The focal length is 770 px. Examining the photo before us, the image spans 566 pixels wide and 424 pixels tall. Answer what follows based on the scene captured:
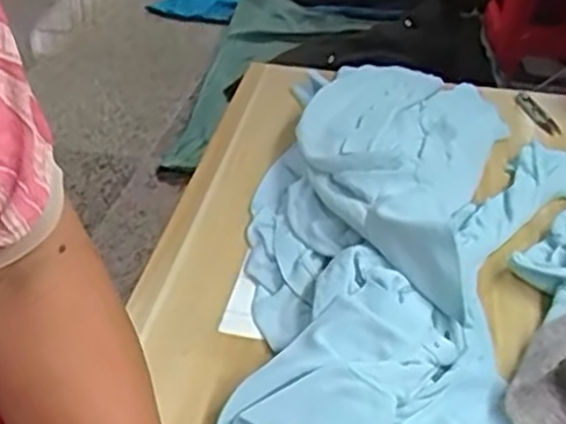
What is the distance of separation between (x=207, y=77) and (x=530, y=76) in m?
1.076

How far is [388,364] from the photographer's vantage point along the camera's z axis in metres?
0.644

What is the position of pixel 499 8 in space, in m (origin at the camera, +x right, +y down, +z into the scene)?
(0.708, -0.667, 2.542)

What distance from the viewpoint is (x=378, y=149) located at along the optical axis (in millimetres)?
820

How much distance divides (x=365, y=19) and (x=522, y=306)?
2062mm

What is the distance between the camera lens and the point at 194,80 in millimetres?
2638

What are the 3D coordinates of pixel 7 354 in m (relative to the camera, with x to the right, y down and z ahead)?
(-0.136, 0.070, 0.377)

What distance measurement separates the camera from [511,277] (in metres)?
0.792

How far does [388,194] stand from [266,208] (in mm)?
175

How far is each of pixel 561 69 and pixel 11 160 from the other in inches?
97.44

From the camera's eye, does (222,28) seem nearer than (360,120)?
No

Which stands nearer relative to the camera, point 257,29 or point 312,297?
point 312,297

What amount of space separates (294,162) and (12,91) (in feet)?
2.004

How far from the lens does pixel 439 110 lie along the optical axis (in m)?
0.986

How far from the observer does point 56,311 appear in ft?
1.230

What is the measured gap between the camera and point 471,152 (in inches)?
36.81

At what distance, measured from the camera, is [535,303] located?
0.766 metres

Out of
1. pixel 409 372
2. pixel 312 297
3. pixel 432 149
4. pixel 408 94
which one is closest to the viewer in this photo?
pixel 409 372

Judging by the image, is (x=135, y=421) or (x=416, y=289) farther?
(x=416, y=289)

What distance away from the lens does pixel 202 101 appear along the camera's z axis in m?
2.448

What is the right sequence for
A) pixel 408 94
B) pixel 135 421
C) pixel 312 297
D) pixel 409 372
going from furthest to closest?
pixel 408 94
pixel 312 297
pixel 409 372
pixel 135 421

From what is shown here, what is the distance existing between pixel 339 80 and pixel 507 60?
160.6 centimetres

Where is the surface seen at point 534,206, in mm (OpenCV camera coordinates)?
(285, -7, 883)
